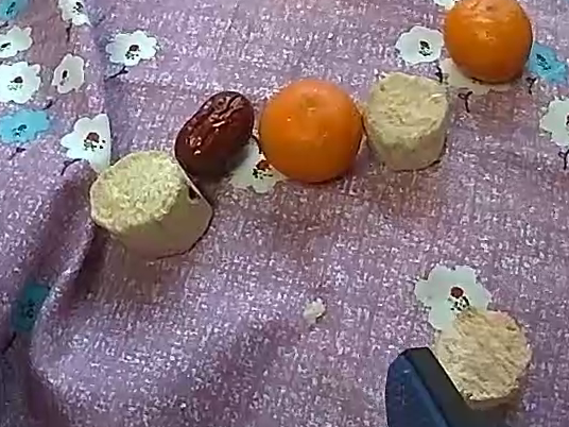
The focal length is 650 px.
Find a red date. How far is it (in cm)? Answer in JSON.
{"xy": [214, 130], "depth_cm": 21.7}
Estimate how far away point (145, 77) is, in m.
0.259
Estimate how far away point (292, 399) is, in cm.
18.9
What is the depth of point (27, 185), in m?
0.222
